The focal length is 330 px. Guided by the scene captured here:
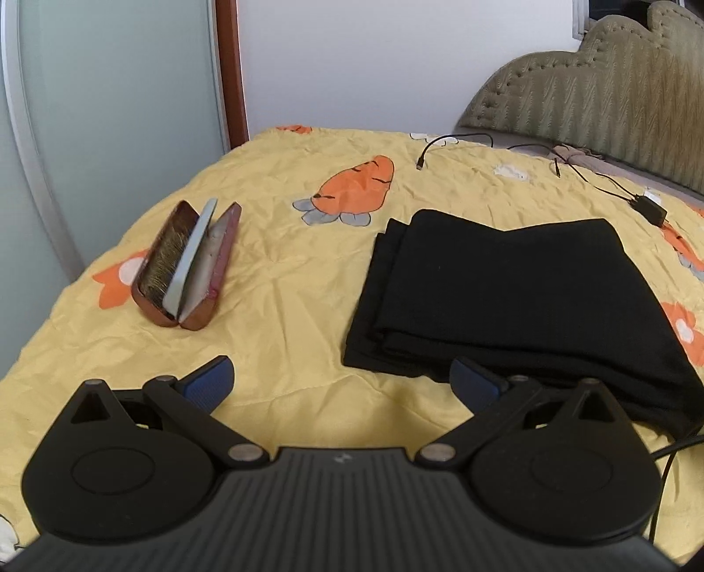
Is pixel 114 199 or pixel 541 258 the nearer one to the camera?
pixel 541 258

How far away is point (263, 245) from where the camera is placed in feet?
1.064

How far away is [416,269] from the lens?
24.5cm

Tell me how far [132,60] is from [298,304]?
782 millimetres

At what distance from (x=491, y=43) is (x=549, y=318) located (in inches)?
39.27

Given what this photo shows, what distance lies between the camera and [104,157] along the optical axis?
1.819 feet

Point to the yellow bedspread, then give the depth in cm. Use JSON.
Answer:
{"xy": [281, 272], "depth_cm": 28.8}

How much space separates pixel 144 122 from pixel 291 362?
0.800 metres

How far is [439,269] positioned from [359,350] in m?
0.089

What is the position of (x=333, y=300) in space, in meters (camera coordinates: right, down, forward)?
(-0.007, 0.017, 0.262)

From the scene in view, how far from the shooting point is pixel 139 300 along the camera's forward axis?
216mm

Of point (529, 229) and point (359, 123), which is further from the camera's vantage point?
point (359, 123)

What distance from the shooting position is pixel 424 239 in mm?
278

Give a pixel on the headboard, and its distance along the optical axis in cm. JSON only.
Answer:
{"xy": [584, 84], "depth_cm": 70.0}

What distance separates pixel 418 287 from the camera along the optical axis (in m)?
0.229

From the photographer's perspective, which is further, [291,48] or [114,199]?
[291,48]

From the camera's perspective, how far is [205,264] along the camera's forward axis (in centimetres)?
26.1

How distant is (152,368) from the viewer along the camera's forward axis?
202mm

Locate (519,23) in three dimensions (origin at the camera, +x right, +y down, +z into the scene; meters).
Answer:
(0.561, -0.804, 0.681)
